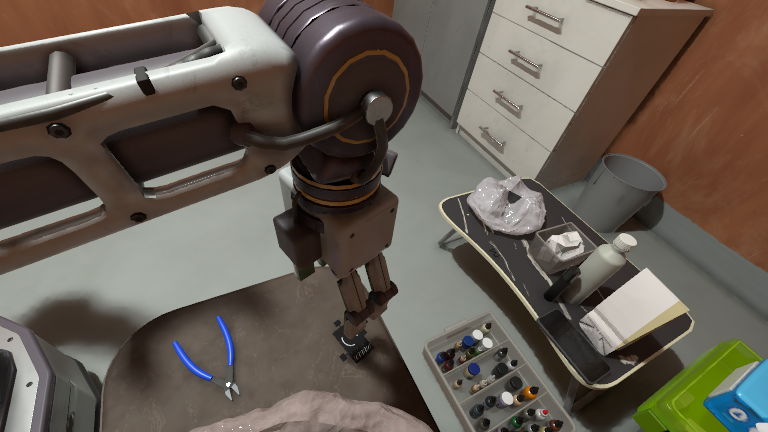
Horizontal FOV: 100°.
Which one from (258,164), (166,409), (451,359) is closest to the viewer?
(258,164)

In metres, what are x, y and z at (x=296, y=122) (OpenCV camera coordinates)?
(-0.042, -0.045, 0.157)

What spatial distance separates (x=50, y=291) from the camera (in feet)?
3.04

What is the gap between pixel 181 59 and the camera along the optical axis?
12.6 centimetres

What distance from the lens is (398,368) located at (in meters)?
0.49

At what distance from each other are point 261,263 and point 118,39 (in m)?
1.01

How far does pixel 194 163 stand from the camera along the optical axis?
0.15 metres

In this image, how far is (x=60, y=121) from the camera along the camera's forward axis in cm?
10.6

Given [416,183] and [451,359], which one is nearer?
[451,359]

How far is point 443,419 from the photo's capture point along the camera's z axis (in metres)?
0.84

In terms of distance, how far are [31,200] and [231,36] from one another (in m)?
0.10

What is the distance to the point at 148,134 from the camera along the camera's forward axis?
13.1 cm

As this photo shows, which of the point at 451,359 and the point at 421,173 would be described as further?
the point at 421,173

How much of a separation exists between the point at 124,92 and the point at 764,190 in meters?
1.74

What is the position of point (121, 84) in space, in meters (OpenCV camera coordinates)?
(-0.090, -0.045, 0.112)

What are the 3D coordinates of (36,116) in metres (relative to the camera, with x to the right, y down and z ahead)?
(-0.110, -0.031, 0.102)

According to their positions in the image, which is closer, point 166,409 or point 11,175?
point 11,175

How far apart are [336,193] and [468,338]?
34.05 inches

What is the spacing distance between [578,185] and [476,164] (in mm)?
527

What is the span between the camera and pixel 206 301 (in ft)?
1.73

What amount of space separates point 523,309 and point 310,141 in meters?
1.13

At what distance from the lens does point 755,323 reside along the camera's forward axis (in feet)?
3.90

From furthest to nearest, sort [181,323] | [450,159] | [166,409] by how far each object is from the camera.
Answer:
[450,159], [181,323], [166,409]
